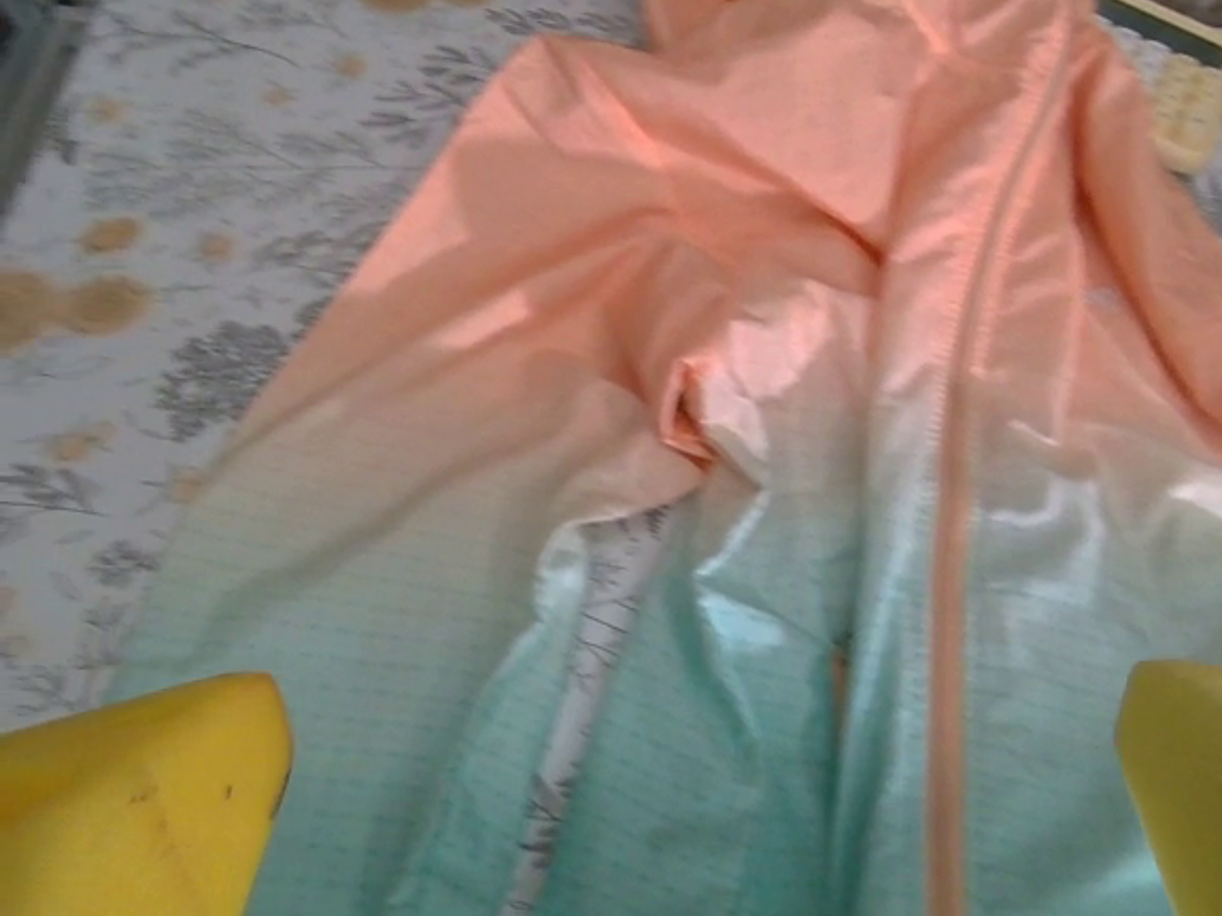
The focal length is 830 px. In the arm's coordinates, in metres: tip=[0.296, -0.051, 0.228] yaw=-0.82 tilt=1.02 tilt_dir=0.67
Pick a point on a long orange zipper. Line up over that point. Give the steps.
Long orange zipper: pixel (955, 536)
Going straight down, the gripper lands at: (618, 850)
Gap right in the picture ≈ 0.127 m
Gap up in the picture ≈ 0.106 m
Picture right, in the arm's axes = (cos(yaw), sin(yaw)) = (cos(-0.82), sin(-0.82)) = (0.682, -0.731)
Picture up, in the arm's axes = (-sin(yaw), cos(yaw)) = (0.731, 0.682)
Move = gap right × picture right + gap up × picture up = 0.127 × (0.682, -0.731) + 0.106 × (0.731, 0.682) = (0.164, -0.021) m
Target = tip + move = (0.296, -0.051) + (0.164, -0.021) = (0.460, -0.072) m
Distance to move = √(0.164² + (-0.021)²) = 0.165 m
Lined up before moving (within 0.02 m)? 0.165 ≥ 0.02, so no
